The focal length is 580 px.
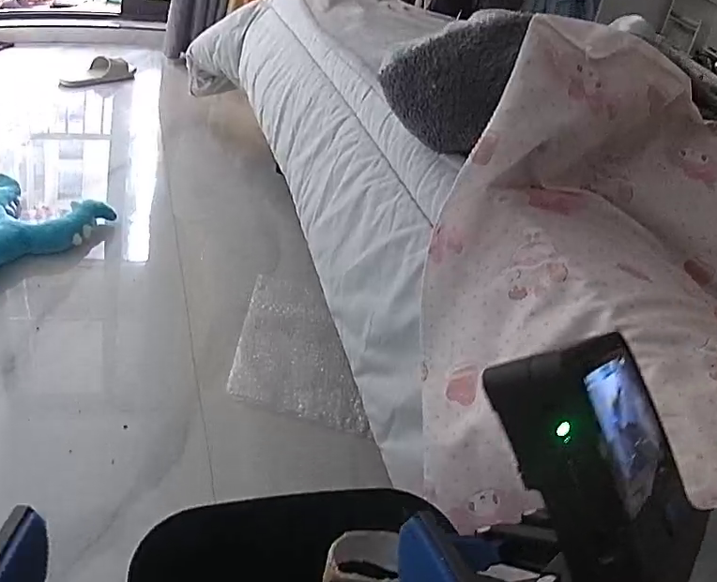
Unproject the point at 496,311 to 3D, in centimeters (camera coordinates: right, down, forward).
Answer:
(10.3, 1.3, 42.2)

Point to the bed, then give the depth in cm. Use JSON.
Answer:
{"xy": [648, 272], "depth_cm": 41.1}

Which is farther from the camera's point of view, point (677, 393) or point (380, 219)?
point (380, 219)

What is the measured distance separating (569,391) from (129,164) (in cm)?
119.1

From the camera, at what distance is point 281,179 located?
1276 mm

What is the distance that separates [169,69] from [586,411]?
1857mm

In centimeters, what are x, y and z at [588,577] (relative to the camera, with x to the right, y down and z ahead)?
(7.3, 8.0, 14.7)

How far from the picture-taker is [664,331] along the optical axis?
348 mm

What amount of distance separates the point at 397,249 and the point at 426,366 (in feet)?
0.427

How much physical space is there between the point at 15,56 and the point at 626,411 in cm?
201.8

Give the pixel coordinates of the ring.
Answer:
(358, 555)

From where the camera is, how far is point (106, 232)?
0.952 metres

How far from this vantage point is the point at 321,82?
2.606 feet

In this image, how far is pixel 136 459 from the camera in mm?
632

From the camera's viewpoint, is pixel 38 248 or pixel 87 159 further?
pixel 87 159

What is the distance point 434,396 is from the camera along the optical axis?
1.456ft

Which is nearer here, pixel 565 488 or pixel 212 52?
pixel 565 488

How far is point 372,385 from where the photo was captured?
0.560 meters

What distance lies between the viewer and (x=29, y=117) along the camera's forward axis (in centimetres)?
123.3
